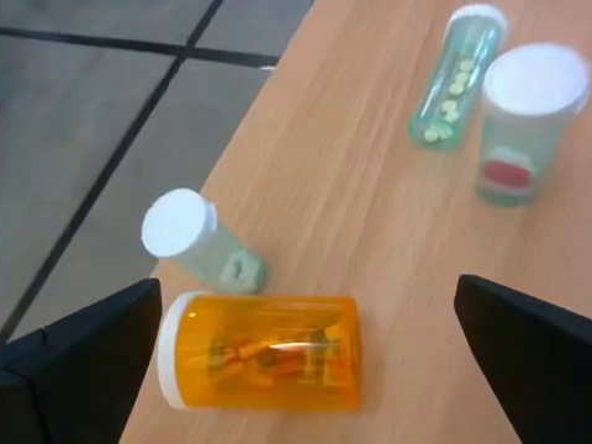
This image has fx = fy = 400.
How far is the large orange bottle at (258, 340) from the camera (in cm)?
14.3
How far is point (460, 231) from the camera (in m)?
0.163
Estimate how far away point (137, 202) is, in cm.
159.6
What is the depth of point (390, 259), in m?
0.168
